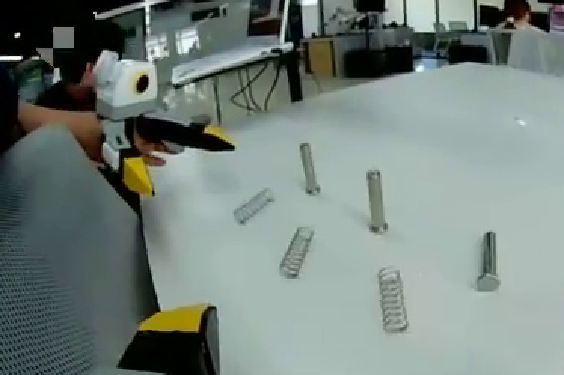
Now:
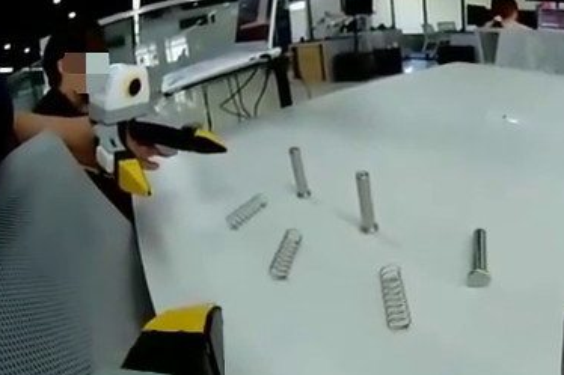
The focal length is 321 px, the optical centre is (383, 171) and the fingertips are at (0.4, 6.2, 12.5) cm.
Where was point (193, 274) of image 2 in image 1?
[199, 270]
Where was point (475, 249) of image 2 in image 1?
[485, 252]
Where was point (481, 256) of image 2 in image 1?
[491, 260]
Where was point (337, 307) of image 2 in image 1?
[346, 307]
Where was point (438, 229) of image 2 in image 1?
[447, 230]
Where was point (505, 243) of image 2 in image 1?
[515, 245]
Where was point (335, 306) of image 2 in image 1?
[345, 305]
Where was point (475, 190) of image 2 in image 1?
[485, 192]
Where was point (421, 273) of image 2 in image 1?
[429, 275]
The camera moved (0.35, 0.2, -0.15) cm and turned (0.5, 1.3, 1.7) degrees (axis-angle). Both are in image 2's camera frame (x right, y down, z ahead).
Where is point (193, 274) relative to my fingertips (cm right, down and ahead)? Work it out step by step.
In image 1: (199, 270)
Lens distortion: too large to triangulate
Estimated depth ≈ 24.2 cm
Right of the camera ≈ -17.1 cm
Down from the camera ≈ 9.4 cm
From the fingertips = (right, down, depth) - fingertips = (-17.1, 9.4, 24.2) - (0.4, 6.2, 12.5) = (-17.5, 3.2, 11.7) cm
Would the fingertips close on that exact spot? no
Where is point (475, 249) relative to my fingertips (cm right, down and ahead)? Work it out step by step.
In image 1: (485, 252)
Lens distortion: small
Without the rotation = (485, 252) rotated by (-0.5, -1.3, -1.7) degrees = (480, 251)
Disparity in x = 480 - 475 = 5 px, too small to triangulate
Estimated depth ≈ 24.3 cm
Right of the camera ≈ 7.3 cm
Down from the camera ≈ 6.2 cm
From the fingertips = (right, down, depth) - fingertips = (7.3, 6.2, 24.3) - (0.4, 6.2, 12.5) = (6.9, 0.0, 11.8) cm
Would the fingertips close on that exact spot? no
